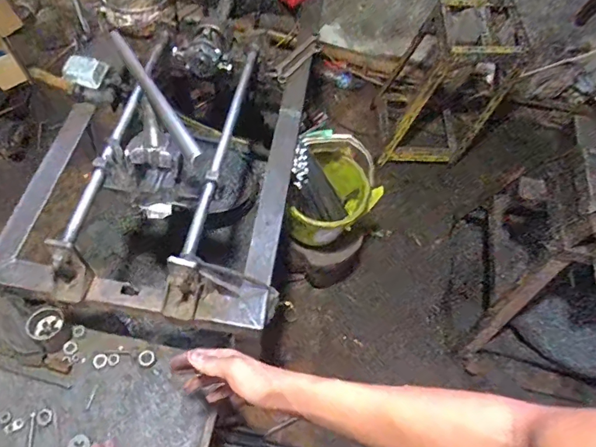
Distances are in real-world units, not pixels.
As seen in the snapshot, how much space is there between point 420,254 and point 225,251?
71.5 centimetres

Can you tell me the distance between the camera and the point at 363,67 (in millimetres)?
1978

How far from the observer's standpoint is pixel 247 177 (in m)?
1.241

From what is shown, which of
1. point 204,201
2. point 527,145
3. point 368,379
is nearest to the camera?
point 204,201

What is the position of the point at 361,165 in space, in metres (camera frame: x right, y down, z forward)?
(0.165, -0.153, 1.134)

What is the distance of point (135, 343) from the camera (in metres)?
0.758

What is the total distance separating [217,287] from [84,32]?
162.1 centimetres

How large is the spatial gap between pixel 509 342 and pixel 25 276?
49.52 inches

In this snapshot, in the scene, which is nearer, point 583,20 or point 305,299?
point 305,299

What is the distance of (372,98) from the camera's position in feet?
6.440

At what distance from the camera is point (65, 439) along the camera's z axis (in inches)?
26.68

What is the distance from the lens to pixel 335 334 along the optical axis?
57.13 inches

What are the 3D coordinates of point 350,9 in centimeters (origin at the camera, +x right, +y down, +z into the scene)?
(23.5, -96.9, 193.6)

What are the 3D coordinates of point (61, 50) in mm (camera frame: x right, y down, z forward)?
(-1124, -823, 1942)

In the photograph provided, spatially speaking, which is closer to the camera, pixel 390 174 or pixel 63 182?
pixel 63 182

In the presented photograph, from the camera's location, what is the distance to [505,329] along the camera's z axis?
1.296 metres

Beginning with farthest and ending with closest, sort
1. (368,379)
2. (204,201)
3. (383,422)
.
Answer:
1. (368,379)
2. (204,201)
3. (383,422)

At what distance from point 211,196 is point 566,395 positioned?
119.1cm

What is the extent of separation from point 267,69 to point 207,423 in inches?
29.58

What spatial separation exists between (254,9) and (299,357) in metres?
1.051

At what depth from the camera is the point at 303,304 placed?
147.1cm

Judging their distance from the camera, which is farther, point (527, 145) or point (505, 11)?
point (527, 145)

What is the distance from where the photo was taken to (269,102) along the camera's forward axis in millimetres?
1056
